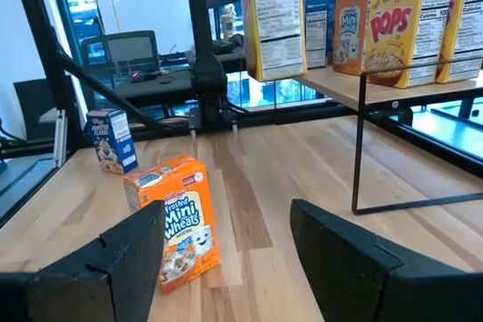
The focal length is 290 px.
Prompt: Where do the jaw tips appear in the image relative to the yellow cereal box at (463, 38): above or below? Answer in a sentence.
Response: In the image, the jaw tips are below the yellow cereal box at (463, 38).

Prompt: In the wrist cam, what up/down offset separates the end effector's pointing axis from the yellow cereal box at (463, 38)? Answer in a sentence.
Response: On the wrist cam picture, the yellow cereal box at (463, 38) is away from where the fingers aim, vertically, by 7 cm up.

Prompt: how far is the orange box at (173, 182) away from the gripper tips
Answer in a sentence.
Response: Measured at the fingertips, my distance to the orange box at (173, 182) is 17 cm.

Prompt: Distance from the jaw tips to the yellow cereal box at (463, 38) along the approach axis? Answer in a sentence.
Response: Counting only the direction the gripper points, the yellow cereal box at (463, 38) is ahead of the jaw tips by 26 cm.

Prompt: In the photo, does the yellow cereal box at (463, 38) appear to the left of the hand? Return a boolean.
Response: false

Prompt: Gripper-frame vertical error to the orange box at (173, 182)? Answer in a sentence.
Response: The up/down move of the end effector in its own frame that lines it up with the orange box at (173, 182) is 6 cm down.

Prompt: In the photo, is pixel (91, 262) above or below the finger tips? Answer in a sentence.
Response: Pixel (91, 262) appears below the finger tips in the photo.

